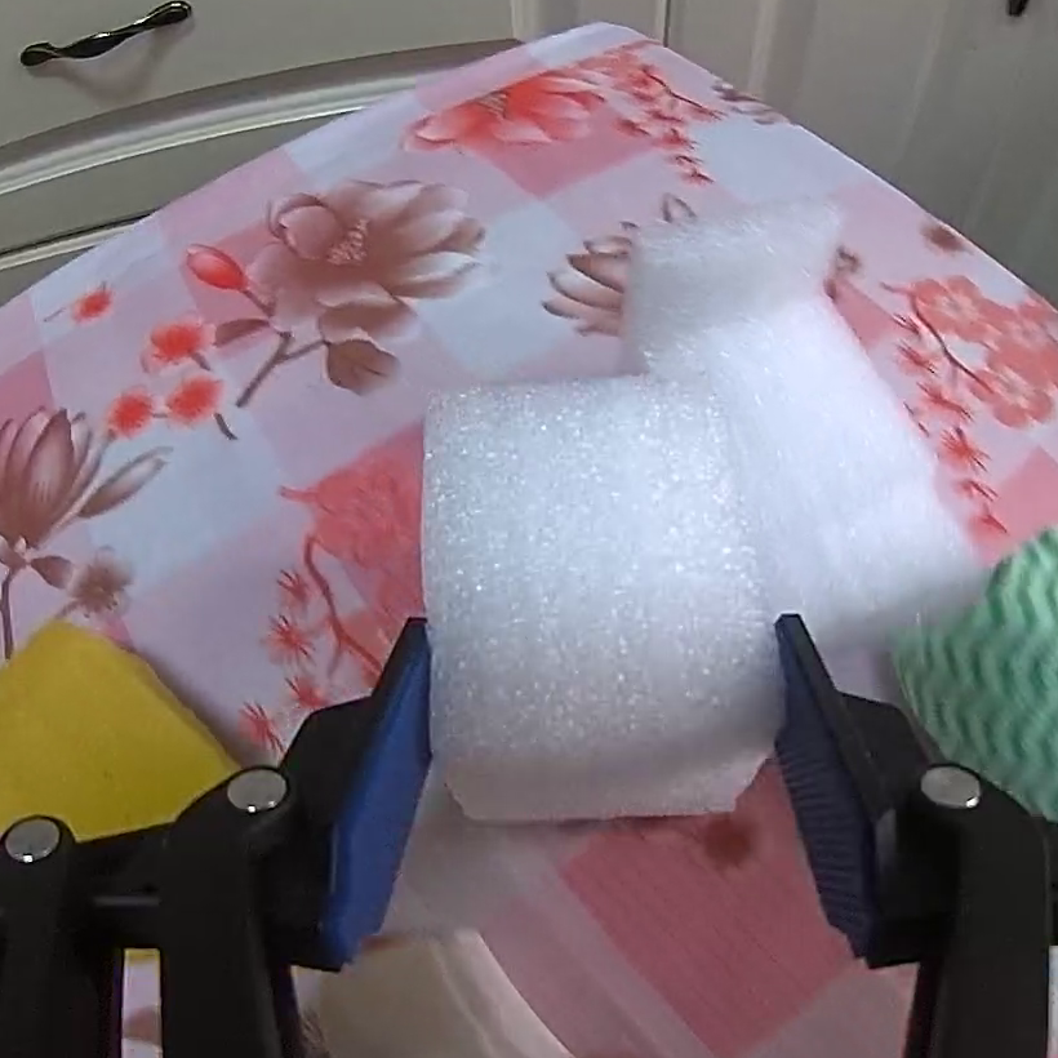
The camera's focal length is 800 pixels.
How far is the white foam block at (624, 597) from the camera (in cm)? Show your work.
Real size ≈ 4.9 cm
Edge pixels: (427, 608), (760, 590)
Size in the image = √((760 - 427)² + (608 - 590)²) = 333 px
Depth = focal length × real size / size in the image = 800 × 4.9 / 333 = 11.8 cm
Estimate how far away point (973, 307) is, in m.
0.235
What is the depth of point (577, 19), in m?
0.460
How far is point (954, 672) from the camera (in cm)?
13.9
